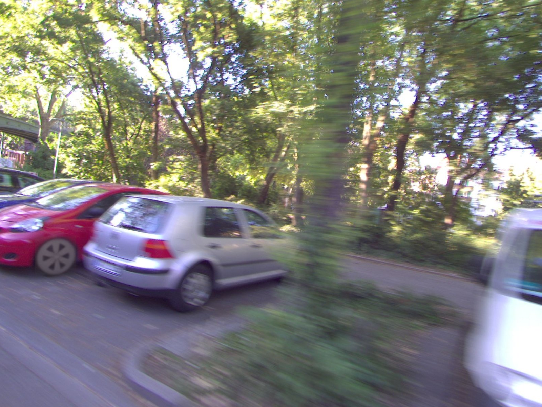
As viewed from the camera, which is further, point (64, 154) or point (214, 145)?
point (64, 154)

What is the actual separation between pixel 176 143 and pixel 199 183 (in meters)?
2.46

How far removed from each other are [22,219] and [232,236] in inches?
126

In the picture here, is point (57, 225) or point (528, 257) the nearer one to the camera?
point (528, 257)

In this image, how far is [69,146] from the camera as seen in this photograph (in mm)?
27365

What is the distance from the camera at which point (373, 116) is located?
2.61m

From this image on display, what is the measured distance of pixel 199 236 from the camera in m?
4.41

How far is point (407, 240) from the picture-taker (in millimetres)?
9754

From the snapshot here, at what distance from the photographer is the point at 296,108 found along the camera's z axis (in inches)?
104

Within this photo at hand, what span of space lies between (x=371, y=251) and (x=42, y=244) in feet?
28.0

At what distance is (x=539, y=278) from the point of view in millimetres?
3095

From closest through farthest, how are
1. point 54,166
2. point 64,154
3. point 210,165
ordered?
point 210,165
point 64,154
point 54,166

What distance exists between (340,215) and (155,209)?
2.51 metres

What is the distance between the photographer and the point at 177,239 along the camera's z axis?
419 centimetres

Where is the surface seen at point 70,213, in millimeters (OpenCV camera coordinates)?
(-3197, 157, 5577)

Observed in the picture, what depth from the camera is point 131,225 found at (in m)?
4.23

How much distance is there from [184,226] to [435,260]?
7.91m

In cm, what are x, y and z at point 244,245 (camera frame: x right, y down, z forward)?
(-40, 60, 502)

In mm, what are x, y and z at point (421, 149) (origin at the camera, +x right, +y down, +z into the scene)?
(5154, -1785, 11192)

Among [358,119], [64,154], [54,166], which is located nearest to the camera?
[358,119]

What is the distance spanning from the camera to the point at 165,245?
4082 mm

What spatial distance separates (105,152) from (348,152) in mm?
24403

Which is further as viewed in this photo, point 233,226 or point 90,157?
point 90,157
